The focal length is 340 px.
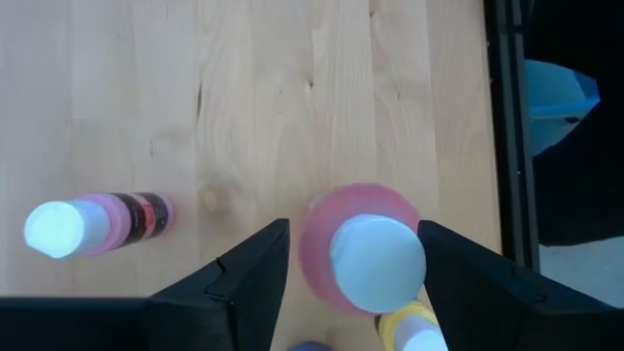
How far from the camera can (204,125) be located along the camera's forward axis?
0.26 m

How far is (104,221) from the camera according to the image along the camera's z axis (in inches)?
6.86

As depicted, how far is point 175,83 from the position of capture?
10.36 inches

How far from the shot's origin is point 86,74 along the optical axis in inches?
10.35

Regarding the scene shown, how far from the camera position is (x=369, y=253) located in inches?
3.77

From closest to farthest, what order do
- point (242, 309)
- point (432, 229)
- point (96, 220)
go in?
point (242, 309) → point (432, 229) → point (96, 220)

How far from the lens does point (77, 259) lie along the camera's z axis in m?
0.26

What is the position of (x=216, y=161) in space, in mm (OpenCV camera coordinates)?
(-74, -11, 260)

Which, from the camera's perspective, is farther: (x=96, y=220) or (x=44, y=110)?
(x=44, y=110)

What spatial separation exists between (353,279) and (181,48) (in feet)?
0.80

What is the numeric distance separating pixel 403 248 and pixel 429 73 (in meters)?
0.21

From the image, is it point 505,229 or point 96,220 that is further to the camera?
point 505,229

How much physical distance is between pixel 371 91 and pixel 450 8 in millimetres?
96

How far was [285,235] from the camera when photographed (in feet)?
0.31

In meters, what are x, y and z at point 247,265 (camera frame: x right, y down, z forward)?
(-0.014, 0.019, 0.072)

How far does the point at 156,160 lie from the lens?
0.26 metres

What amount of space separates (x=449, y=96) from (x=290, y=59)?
0.13 m

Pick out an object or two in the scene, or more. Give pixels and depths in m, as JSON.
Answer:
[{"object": "pale cap", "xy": [365, 249], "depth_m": 0.096}, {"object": "small pink-and-black bottle", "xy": [97, 219], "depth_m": 0.170}]
